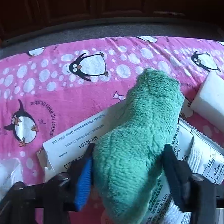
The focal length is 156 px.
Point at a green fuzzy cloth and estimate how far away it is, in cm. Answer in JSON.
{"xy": [139, 138], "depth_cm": 10.5}
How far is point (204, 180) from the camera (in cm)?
7.0
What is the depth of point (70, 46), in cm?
21.5
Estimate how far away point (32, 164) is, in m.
0.135
